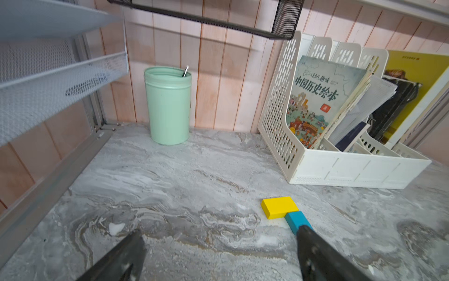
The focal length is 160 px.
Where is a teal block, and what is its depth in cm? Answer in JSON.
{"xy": [295, 218], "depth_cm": 26.8}
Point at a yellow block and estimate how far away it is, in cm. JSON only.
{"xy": [276, 207], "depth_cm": 28.0}
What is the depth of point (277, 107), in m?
0.44
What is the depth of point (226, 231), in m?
0.25
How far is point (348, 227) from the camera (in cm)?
28.6
